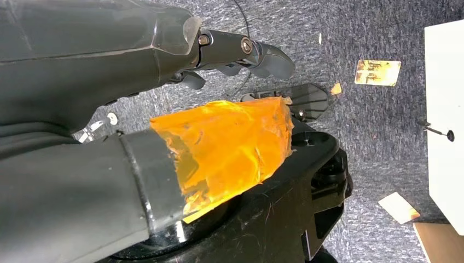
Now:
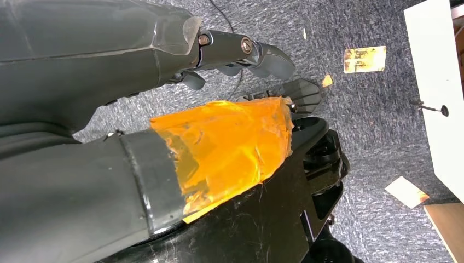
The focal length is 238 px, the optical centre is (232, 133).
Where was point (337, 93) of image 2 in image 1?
[344, 103]
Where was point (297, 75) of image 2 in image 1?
[307, 79]
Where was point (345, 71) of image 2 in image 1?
[356, 81]
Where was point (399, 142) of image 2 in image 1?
[398, 159]
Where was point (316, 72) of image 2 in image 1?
[326, 79]
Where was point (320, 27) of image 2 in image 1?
[337, 33]
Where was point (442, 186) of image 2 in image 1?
[434, 206]
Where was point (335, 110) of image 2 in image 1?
[340, 120]
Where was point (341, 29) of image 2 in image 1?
[357, 39]
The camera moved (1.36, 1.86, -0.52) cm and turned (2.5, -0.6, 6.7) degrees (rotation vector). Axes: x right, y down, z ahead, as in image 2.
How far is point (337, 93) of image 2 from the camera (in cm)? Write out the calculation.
In image 1: (344, 103)
Lens distortion: small
Corrected for the turn = (344, 103) rotated by (-2.5, 0.6, -6.7) degrees = (343, 100)
Shift in y = 100 - 93 = 7 px, too small to triangulate
Depth ≈ 61.4 cm
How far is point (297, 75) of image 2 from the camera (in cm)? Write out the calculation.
In image 1: (307, 79)
Lens distortion: small
Corrected for the turn = (307, 79) rotated by (-2.5, 0.6, -6.7) degrees = (303, 81)
Shift in x = 303 - 297 = 6 px, too small to triangulate
Depth ≈ 63.0 cm
